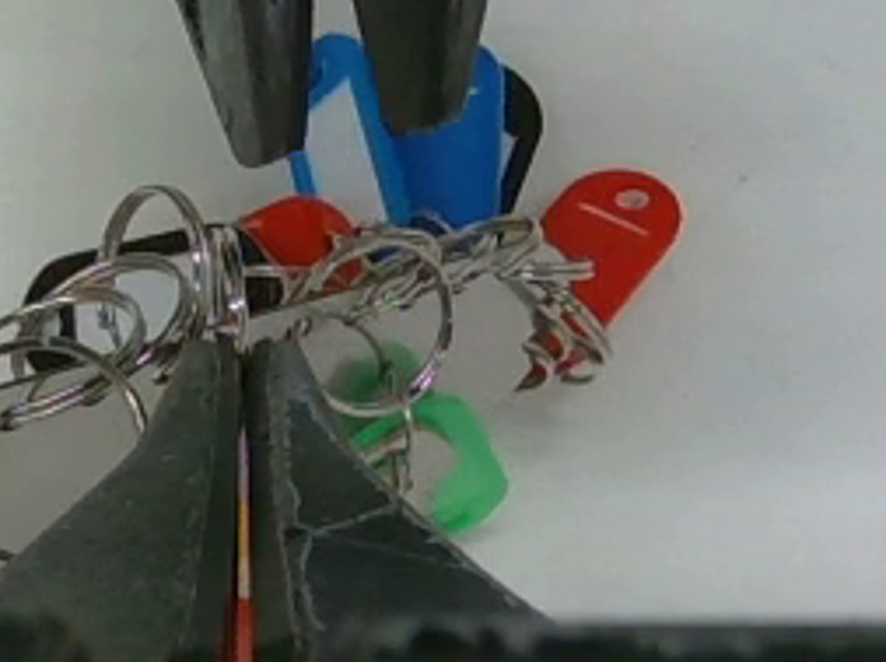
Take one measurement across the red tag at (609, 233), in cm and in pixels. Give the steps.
Physical size ≈ 2.1 cm
Endpoints: (562, 193), (650, 267)
Apparent size = √((650 - 562)² + (267 - 193)²) = 115 px
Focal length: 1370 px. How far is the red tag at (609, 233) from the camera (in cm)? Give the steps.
Depth = focal length · physical size / apparent size = 1370 · 2.1 / 115 = 25.0 cm
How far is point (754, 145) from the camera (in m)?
0.26
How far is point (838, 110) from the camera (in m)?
0.27
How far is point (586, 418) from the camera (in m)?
0.24
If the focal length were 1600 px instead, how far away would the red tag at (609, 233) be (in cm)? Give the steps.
Depth = focal length · physical size / apparent size = 1600 · 2.1 / 115 = 29.2 cm
